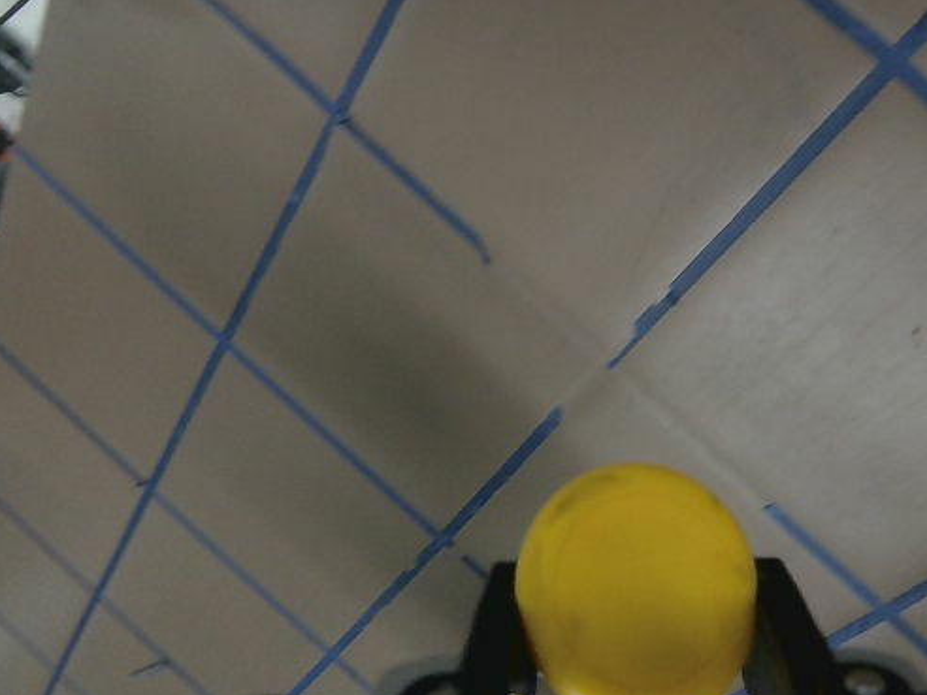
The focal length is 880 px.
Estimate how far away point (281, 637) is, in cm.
86.9
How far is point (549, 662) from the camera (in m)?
0.136
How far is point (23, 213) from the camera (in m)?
0.725
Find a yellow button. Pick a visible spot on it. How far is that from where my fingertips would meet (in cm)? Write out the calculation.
Where the fingertips would meet: at (634, 615), depth ≈ 16.0 cm
Yellow button: at (634, 575), depth ≈ 13.9 cm
Forward = object depth − fingertip depth = 13.9 − 16.0 = -2.1 cm
Right of the fingertips ≈ -0.2 cm
Down from the fingertips ≈ -1.4 cm
Straight-line distance = √(forward² + right² + down²) = √((-2.1)² + (-0.2)² + (-1.4)²) = 2.5 cm
